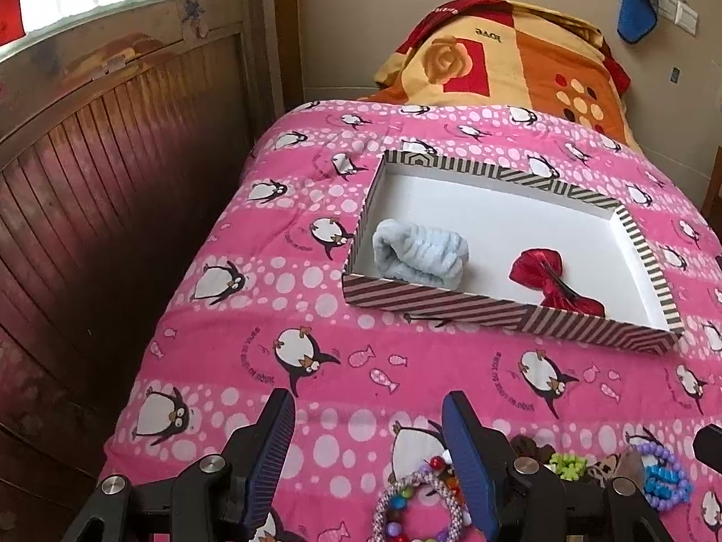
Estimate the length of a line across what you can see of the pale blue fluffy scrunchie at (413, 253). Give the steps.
Physical size ≈ 7.7 cm
Edges: (373, 245), (464, 264)
Size in the image = √((464 − 373)² + (264 − 245)²) = 93 px
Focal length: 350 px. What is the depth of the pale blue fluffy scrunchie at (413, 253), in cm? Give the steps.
Depth = focal length × physical size ÷ size in the image = 350 × 7.7 ÷ 93 = 29.0 cm
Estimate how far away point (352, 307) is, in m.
0.29
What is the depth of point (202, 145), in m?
0.49
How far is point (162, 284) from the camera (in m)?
0.45
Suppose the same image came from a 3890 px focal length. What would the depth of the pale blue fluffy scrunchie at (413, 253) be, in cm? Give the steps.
Depth = focal length × physical size ÷ size in the image = 3890 × 7.7 ÷ 93 = 322.1 cm
